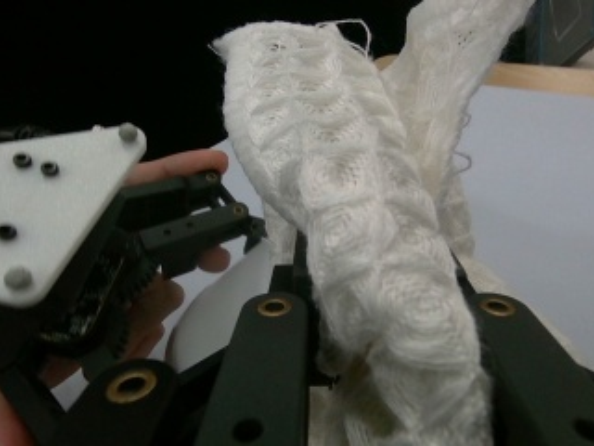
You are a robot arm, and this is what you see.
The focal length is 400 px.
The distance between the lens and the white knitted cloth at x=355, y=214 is 7 cm.
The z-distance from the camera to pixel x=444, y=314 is 6 cm.
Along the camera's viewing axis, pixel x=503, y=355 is 6 cm out.
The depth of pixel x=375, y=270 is 7 cm.
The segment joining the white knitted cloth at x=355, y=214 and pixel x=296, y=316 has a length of 2 cm.
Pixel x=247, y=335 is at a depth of 7 cm.
